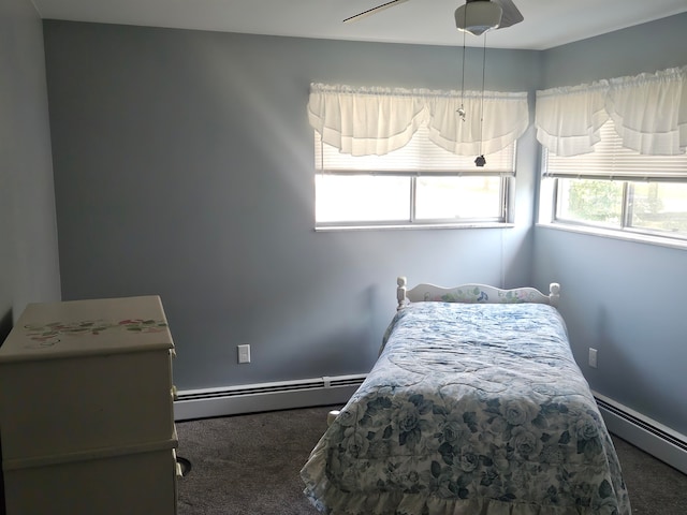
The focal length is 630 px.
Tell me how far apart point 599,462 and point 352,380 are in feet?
6.36

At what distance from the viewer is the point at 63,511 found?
167cm

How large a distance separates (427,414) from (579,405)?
579 mm

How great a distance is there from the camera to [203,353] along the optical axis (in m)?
3.77

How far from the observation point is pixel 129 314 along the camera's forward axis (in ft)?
6.52

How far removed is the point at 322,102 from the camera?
146 inches

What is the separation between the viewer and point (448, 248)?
4129 mm

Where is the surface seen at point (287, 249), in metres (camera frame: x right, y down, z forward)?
(-0.34, -0.05, 3.83)

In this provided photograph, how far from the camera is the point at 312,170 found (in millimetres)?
3811

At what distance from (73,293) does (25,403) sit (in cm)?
204

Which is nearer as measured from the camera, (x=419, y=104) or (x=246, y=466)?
(x=246, y=466)

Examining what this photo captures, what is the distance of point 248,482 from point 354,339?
49.5 inches

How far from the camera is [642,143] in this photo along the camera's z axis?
10.8ft

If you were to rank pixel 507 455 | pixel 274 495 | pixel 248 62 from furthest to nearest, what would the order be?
pixel 248 62
pixel 274 495
pixel 507 455

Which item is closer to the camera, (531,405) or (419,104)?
(531,405)

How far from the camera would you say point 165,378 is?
1.71 meters

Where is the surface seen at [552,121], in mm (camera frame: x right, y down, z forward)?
(1305, -849, 3939)

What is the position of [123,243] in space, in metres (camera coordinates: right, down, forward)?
(-1.24, -0.08, 3.56)

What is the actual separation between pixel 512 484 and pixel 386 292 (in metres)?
1.82

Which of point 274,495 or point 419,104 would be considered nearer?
point 274,495

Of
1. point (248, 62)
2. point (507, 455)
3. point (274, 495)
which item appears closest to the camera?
point (507, 455)

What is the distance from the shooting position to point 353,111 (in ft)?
12.4

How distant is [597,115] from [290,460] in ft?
8.38
